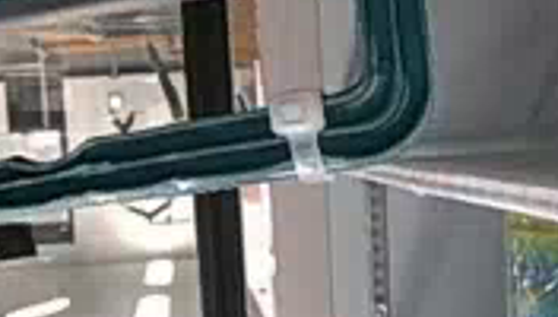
Please verify whether the lens is less than 30 centimeters from the spot at pixel (467, 115). No.
Between the spot at pixel (103, 226) and the spot at pixel (556, 188), what's closest to the camera? Out of the spot at pixel (103, 226) and the spot at pixel (556, 188), closest to the camera is the spot at pixel (556, 188).
In terms of depth, which comes first from the camera: the spot at pixel (483, 309) or the spot at pixel (527, 296)? Looking at the spot at pixel (483, 309) and the spot at pixel (527, 296), the camera sits closer to the spot at pixel (527, 296).
Give me the depth of the spot at pixel (324, 299). Report lengths in cm. Round it. The distance from the camera to the spot at pixel (324, 299) comes out to 60 centimeters.
The spot at pixel (229, 84) is how far from the camera, in cm? Round it. The spot at pixel (229, 84) appears at a camera distance of 60 centimeters.
